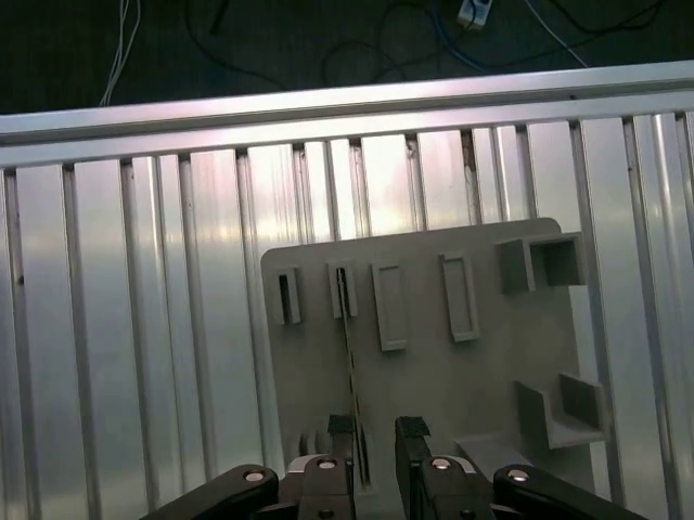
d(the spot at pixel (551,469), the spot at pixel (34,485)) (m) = 0.348
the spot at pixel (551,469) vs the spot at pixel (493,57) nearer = spot at pixel (551,469)
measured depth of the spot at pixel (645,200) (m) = 0.306
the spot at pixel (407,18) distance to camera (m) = 1.134
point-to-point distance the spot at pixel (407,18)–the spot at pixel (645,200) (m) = 1.031
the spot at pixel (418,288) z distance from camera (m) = 0.288
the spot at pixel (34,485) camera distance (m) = 0.285
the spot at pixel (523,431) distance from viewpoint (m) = 0.285
